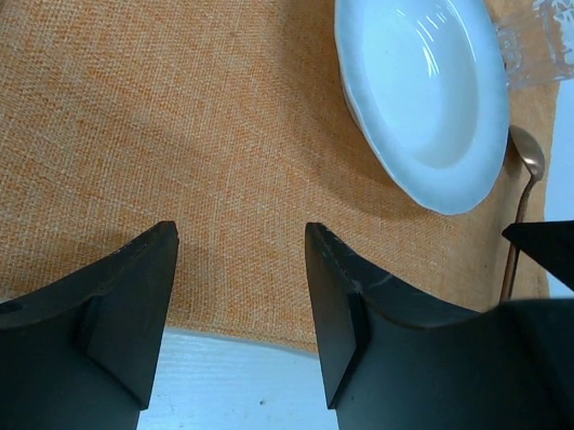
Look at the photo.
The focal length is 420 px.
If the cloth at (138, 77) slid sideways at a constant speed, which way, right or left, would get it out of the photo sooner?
left
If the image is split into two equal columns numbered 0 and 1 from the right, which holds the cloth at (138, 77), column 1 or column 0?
column 1
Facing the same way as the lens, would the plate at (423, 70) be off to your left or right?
right
